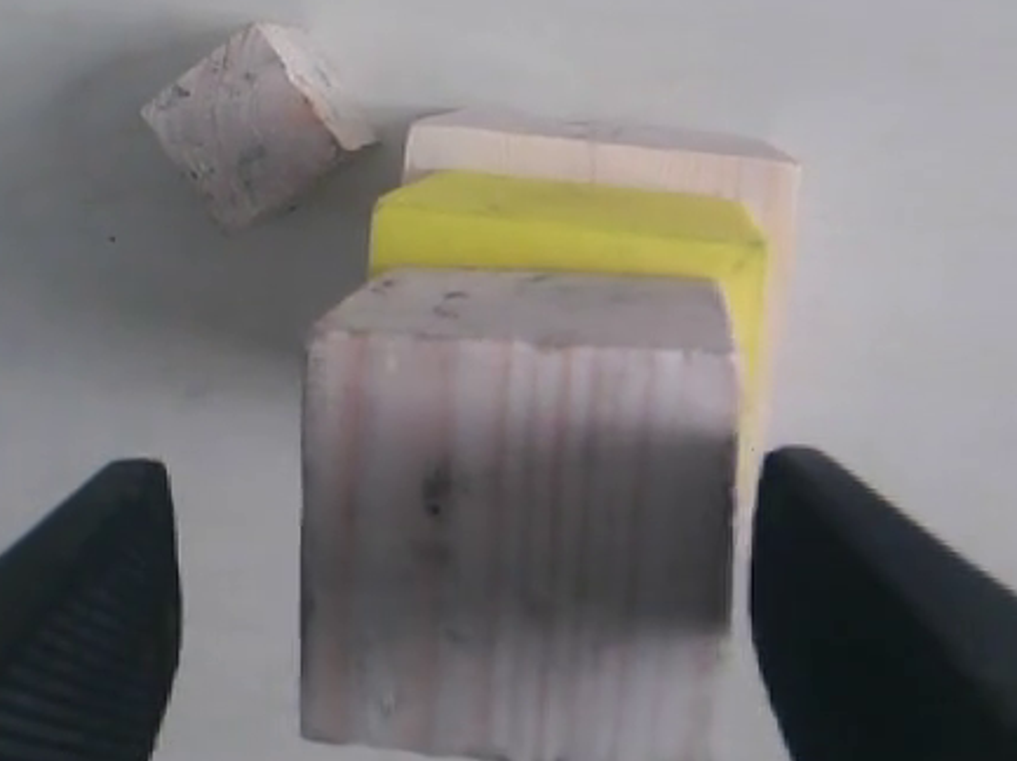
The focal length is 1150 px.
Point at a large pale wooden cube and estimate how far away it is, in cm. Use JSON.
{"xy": [517, 433], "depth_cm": 12.1}
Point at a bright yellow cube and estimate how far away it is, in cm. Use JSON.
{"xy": [482, 221], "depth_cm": 17.8}
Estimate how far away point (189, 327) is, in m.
0.34
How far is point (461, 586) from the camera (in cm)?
12.4
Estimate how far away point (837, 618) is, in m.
0.10
